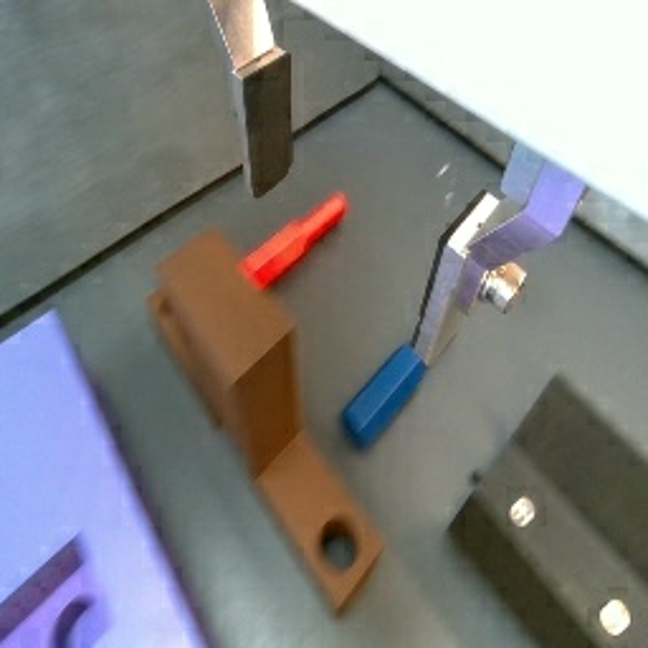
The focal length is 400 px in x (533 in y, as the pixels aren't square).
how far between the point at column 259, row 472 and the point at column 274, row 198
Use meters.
~0.20 meters
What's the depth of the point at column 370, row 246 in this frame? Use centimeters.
Roughly 32 centimeters from the viewpoint.
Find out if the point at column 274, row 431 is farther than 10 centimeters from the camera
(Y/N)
Y
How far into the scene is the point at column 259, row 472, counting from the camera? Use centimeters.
Estimated at 20 centimeters.
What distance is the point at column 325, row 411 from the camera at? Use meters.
Close to 0.25 meters.
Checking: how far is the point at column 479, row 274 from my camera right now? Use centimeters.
About 11 centimeters.
